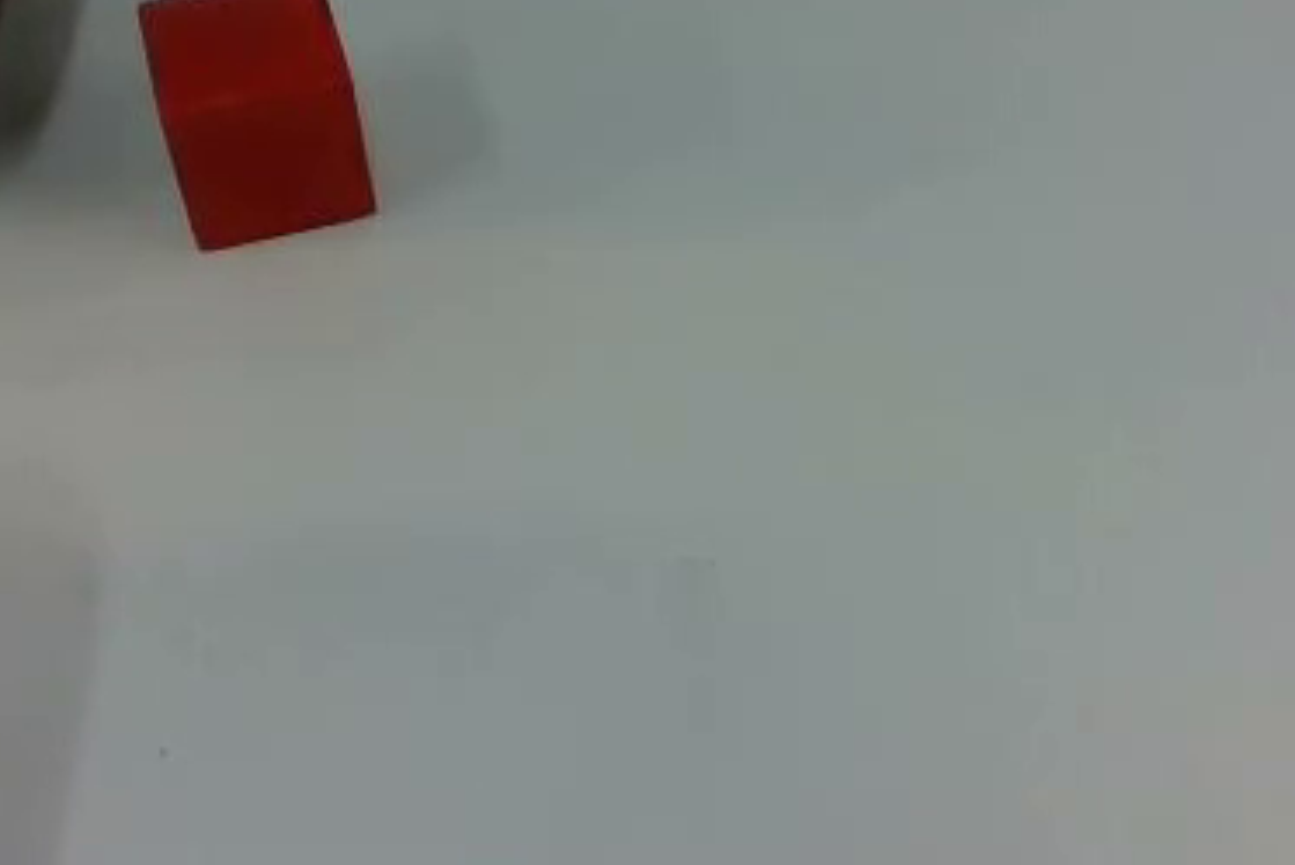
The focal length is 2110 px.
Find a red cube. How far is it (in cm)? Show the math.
Position in the image: (255, 109)
Edges: (161, 130), (351, 87)
Apparent size = sqrt((351 - 161)**2 + (130 - 87)**2) = 195 px
Actual size ~ 4.9 cm
Distance = focal length * actual size / apparent size = 2110 * 4.9 / 195 = 53.0 cm
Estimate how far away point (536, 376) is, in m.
0.53
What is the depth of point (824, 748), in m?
0.46
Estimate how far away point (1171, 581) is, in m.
0.48
